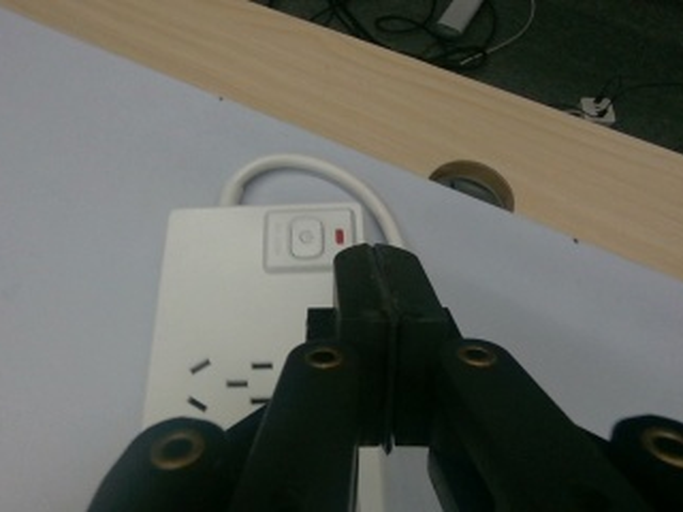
### Estimate how far from the lens the spot at <611, 54> is. I need it in meters. No need to be exact. Number only.
1.13

### Where in the image can you see a power strip? Not visible? Then just say 'skip'.
<231, 310>

